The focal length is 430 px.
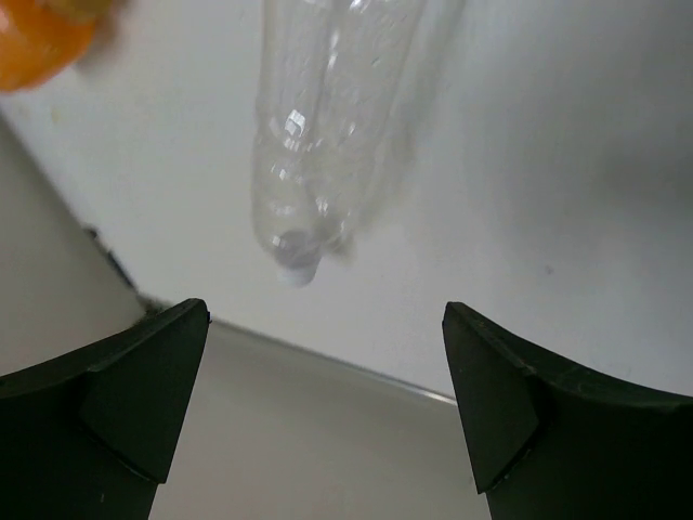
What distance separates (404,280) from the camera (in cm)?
29.1

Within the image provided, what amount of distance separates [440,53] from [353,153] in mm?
75

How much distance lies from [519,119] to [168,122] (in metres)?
0.250

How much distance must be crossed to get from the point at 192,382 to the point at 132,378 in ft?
0.137

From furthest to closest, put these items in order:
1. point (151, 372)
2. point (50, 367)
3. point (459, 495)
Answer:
point (459, 495), point (151, 372), point (50, 367)

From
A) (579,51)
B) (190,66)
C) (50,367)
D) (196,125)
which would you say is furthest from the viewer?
(196,125)

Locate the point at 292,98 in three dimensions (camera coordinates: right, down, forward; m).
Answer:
(-0.026, -0.095, 0.243)

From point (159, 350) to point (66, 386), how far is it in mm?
37

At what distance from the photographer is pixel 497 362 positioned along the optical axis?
3.90 inches

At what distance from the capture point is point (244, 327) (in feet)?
1.569

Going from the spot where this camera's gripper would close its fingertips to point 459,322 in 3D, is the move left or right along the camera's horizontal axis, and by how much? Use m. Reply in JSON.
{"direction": "right", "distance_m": 0.043}

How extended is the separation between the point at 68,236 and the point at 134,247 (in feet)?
0.458

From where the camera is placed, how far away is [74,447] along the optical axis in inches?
3.08

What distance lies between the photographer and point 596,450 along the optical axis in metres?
0.061

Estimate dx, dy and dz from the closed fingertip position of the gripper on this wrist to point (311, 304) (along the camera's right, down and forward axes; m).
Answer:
(-0.018, 0.019, 0.224)

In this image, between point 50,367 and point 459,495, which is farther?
point 459,495

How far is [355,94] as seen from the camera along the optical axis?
0.221 meters

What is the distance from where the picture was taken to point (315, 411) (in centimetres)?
48.3

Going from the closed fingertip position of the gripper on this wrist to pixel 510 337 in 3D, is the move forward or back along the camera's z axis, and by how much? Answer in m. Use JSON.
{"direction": "back", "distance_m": 0.043}

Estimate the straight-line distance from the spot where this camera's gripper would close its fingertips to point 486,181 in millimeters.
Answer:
118

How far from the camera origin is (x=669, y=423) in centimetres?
4.7

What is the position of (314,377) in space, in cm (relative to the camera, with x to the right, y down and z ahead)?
(-2.9, 13.8, 51.7)

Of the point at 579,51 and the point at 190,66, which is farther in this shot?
the point at 190,66

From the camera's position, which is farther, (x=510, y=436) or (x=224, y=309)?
(x=224, y=309)

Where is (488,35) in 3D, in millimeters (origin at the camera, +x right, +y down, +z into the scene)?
(62, -94, 172)

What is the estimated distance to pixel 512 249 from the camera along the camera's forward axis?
0.231m

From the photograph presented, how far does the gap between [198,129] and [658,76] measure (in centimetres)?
26.6
